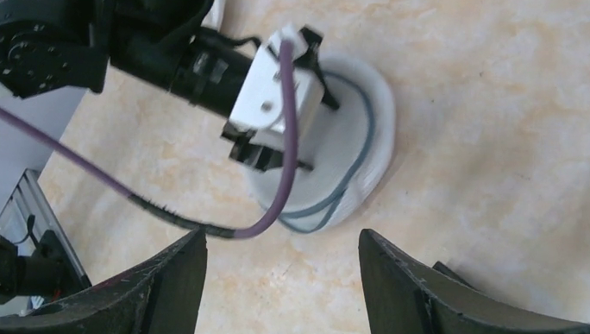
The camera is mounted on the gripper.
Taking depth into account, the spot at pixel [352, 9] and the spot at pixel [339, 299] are 324 mm apart.
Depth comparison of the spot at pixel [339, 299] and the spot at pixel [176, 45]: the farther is the spot at pixel [339, 299].
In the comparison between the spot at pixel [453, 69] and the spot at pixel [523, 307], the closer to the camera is the spot at pixel [523, 307].
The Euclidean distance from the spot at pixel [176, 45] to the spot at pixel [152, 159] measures 328 mm.
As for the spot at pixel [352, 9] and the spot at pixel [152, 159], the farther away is the spot at pixel [152, 159].
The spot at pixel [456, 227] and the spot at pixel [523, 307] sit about 76 mm from each other.
